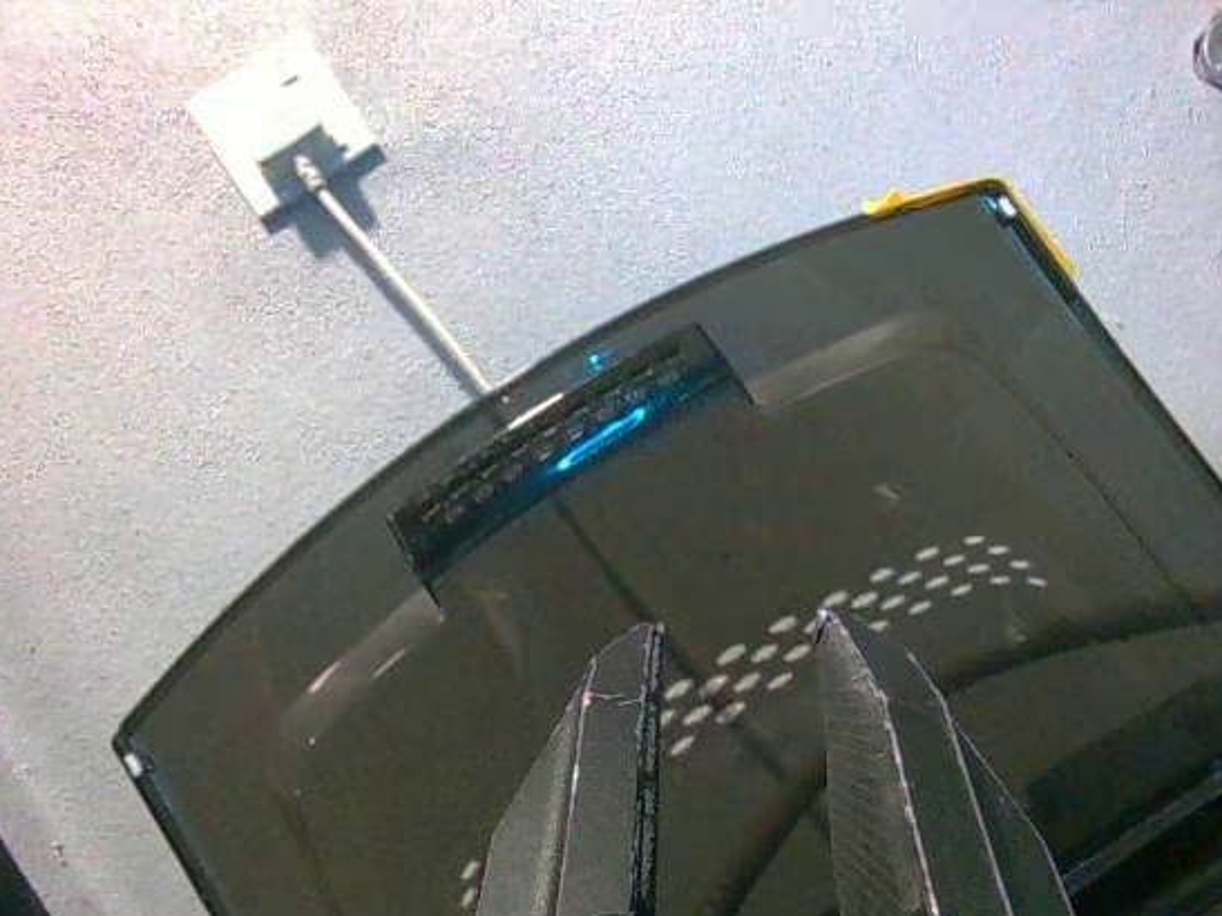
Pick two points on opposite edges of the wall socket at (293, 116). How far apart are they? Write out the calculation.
Physical span ≈ 9.4 cm
Endpoints: (221, 163), (340, 87)
Apparent span = √((340 - 221)² + (163 - 87)²) = 141 px
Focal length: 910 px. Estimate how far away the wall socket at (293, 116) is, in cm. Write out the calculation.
Distance from the camera = focal length · physical span / apparent span = 910 · 9.4 / 141 = 60.7 cm
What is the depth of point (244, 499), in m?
0.579
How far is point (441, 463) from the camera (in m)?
0.382
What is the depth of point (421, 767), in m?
0.353
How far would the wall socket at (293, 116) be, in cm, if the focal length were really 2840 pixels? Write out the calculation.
Distance from the camera = focal length · physical span / apparent span = 2840 · 9.4 / 141 = 189.3 cm
